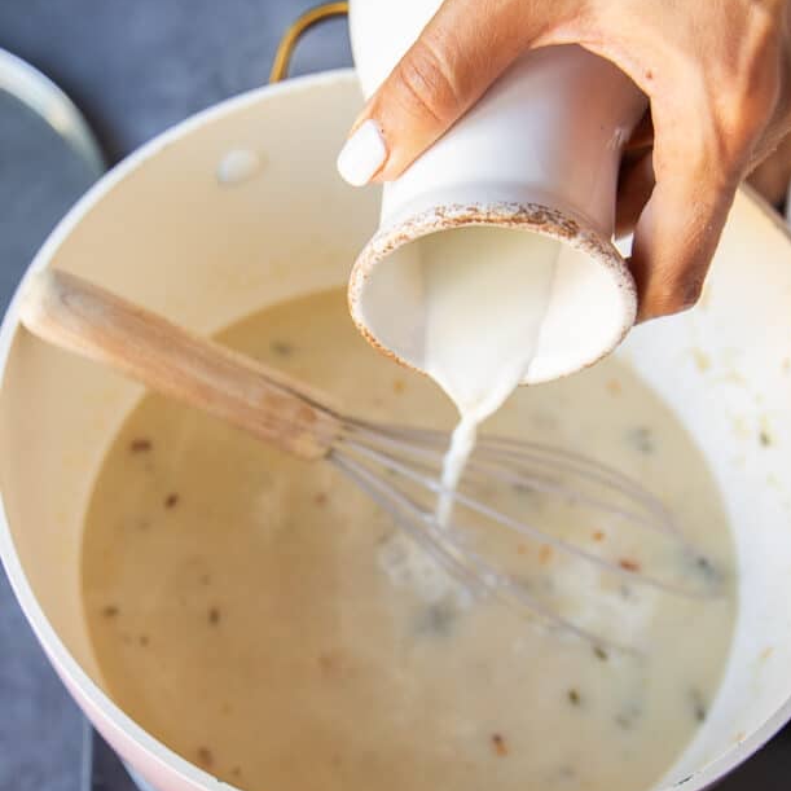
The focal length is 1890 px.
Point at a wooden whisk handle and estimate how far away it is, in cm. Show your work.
Pixel: (178, 363)
Endpoints: (25, 290), (335, 438)
Size in the image = sqrt((335 - 25)**2 + (438 - 290)**2) = 344 px
Physical size ~ 10.4 cm
Depth = focal length * physical size / size in the image = 1890 * 10.4 / 344 = 57.1 cm
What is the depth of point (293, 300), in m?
0.734
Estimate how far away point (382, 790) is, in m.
0.633
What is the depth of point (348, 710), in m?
0.649
